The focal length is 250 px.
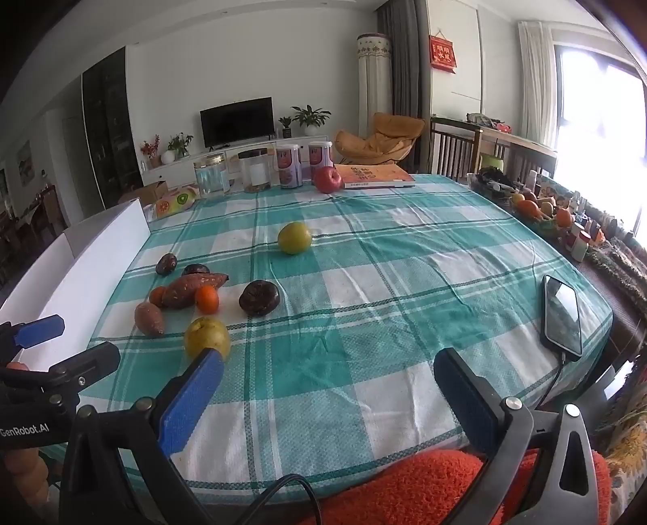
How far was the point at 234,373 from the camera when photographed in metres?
0.220

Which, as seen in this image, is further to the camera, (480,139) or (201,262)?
(480,139)

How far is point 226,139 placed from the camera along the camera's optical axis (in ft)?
7.972

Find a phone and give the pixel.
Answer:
(562, 315)

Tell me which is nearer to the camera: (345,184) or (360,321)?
(360,321)

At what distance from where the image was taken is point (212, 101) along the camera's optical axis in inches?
83.17

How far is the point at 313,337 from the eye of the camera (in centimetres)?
25.5

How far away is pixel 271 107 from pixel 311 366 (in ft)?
9.860

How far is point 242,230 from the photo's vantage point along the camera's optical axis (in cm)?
45.8

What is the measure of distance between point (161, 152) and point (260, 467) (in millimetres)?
3403

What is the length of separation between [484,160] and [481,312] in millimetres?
2137

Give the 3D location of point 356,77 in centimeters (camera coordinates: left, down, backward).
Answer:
(-34.1, -241.2, -225.3)

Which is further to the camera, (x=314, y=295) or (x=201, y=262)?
(x=201, y=262)

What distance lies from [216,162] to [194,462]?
2.110 ft

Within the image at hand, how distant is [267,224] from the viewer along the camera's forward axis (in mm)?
472

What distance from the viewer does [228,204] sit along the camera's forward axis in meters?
0.581

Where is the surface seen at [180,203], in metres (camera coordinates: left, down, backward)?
(0.400, -0.202, -0.569)

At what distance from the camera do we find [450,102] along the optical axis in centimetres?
187.5
